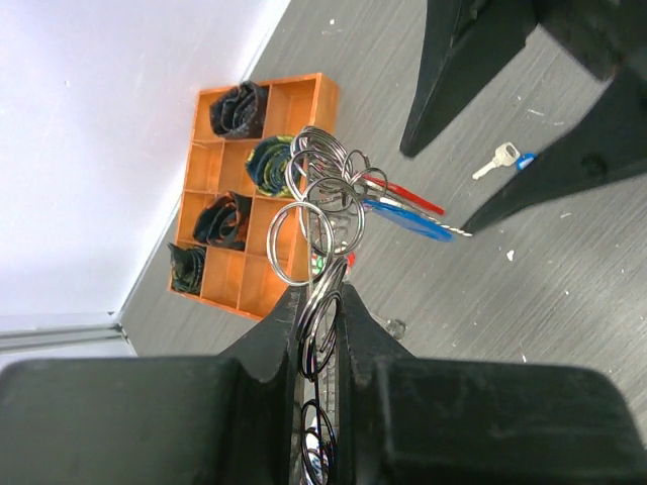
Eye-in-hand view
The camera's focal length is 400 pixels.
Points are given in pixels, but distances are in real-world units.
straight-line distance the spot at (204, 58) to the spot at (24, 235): 41.3 cm
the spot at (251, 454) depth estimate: 5.4 cm
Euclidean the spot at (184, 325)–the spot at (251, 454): 72.1 cm
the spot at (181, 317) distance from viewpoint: 72.8 cm
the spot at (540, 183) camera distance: 13.8 cm
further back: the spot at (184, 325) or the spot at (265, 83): the spot at (184, 325)
